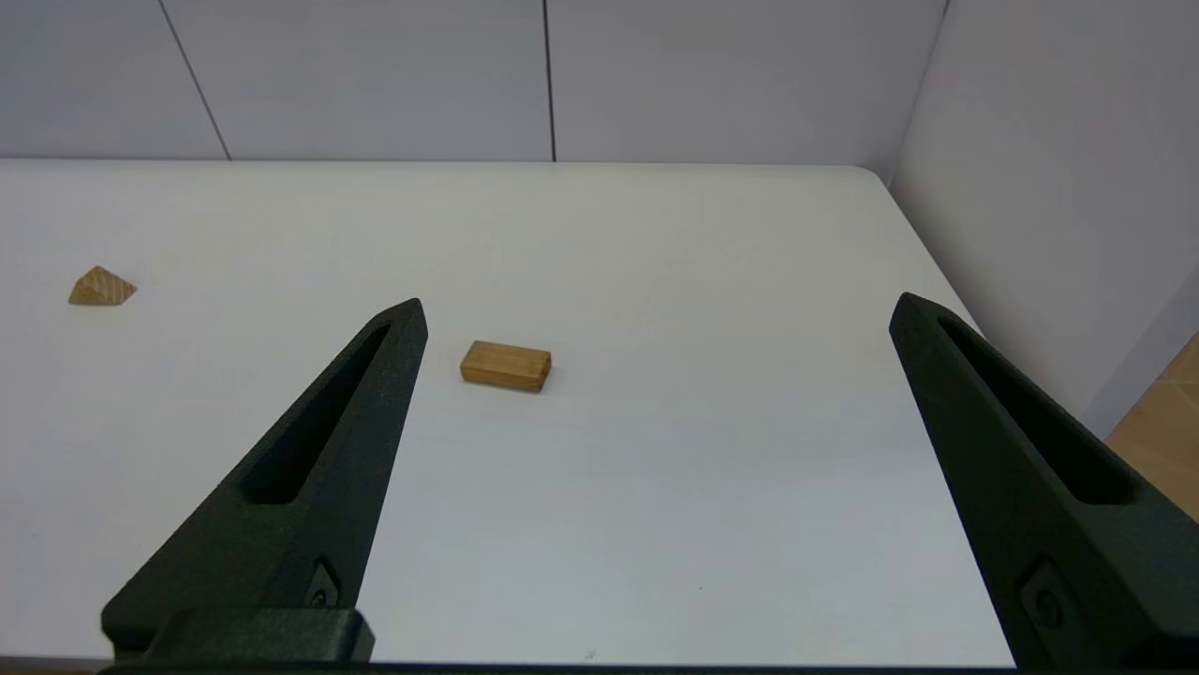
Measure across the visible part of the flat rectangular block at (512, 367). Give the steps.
Physical span ≈ 6.0 cm
Edges: (463, 359), (548, 373)
Span in pixels = √((548 - 463)² + (373 - 359)²) = 86 px
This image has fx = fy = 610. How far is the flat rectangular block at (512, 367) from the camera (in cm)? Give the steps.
Depth = focal length · physical span / span in pixels = 610 · 6.0 / 86 = 42.6 cm
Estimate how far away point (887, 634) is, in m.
0.279
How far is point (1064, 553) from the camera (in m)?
0.074
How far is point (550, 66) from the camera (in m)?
0.626
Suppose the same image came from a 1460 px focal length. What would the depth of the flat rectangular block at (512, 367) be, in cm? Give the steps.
Depth = focal length · physical span / span in pixels = 1460 · 6.0 / 86 = 101.9 cm
